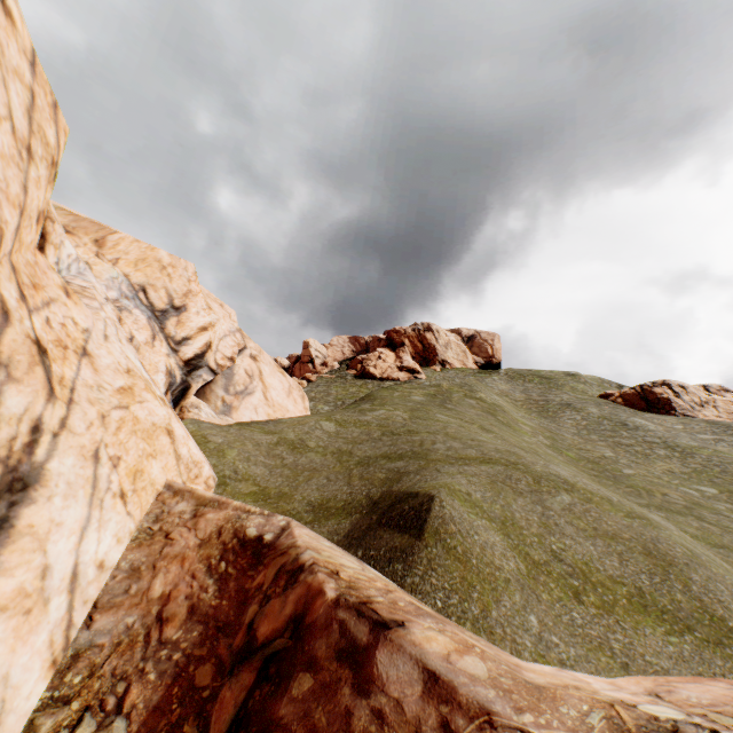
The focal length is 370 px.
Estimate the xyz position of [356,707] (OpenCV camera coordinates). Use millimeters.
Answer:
(-82, 2858, 3074)

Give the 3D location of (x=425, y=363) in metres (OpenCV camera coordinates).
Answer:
(11.75, -0.57, 73.00)

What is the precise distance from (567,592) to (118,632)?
7007mm

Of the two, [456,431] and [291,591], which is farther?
[456,431]

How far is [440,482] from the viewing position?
891cm

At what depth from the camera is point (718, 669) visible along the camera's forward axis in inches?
202

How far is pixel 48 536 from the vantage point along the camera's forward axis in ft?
16.3

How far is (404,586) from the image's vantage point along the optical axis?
5.80 meters

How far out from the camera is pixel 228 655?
4.64 meters

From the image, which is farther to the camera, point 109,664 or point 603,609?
point 603,609

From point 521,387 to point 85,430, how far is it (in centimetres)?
6186

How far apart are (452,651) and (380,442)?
11075 millimetres

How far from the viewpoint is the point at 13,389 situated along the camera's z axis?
461 cm

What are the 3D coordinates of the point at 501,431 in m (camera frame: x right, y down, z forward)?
(7.95, 3.82, 21.64)

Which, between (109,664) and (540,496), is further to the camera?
(540,496)

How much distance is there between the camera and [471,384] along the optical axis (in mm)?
37500

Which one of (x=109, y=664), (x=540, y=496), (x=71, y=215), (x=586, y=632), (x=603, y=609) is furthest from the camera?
(x=71, y=215)

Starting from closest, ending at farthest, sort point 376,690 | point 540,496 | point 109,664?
1. point 376,690
2. point 109,664
3. point 540,496

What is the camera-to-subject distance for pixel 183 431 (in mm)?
9992

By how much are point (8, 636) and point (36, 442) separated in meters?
2.25

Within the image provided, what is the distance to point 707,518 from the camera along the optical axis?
50.7 ft

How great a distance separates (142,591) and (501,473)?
839cm

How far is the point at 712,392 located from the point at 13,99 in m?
88.6
